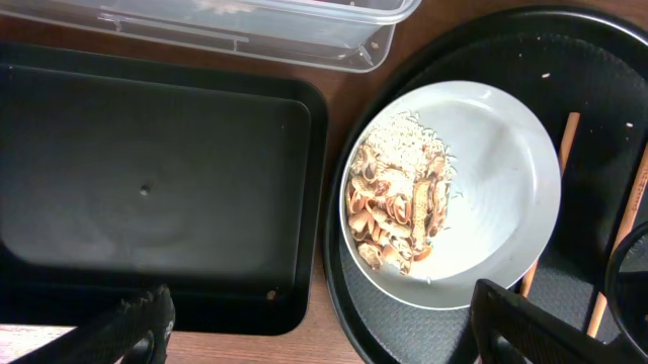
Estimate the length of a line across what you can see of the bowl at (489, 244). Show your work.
Actual span ≈ 18.7 cm
Edge pixels: (345, 242), (552, 145)
Span in pixels = √((552 - 345)² + (242 - 145)²) = 229 px
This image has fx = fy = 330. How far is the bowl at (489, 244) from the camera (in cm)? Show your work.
Distance = focal length · actual span / span in pixels = 330 · 18.7 / 229 = 26.9 cm
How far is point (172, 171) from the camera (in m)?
0.26
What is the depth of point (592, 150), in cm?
29.0
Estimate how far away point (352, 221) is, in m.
0.26
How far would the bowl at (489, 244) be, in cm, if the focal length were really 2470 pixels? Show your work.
Distance = focal length · actual span / span in pixels = 2470 · 18.7 / 229 = 201.7 cm
